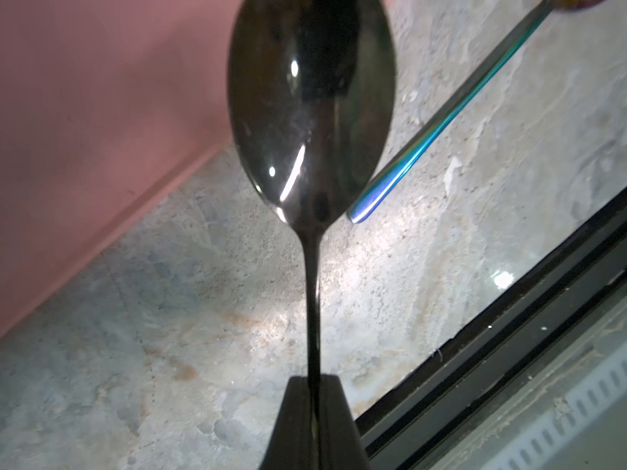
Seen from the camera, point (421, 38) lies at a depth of 142 millimeters.
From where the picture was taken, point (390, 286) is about 159 millimeters away.
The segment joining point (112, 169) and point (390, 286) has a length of 156 millimeters.
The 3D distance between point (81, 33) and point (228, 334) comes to 148 millimeters.
